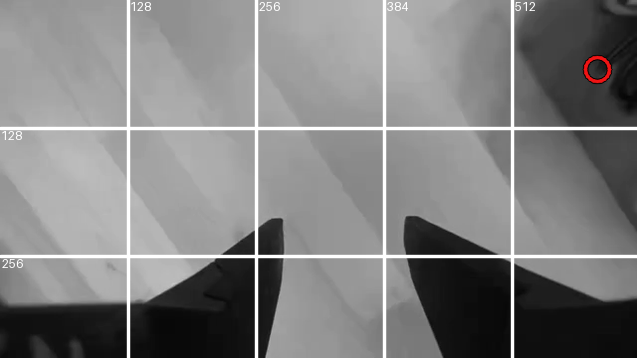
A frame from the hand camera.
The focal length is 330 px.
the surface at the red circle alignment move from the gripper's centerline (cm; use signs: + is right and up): 15.0, 5.1
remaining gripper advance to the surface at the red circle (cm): 10.0
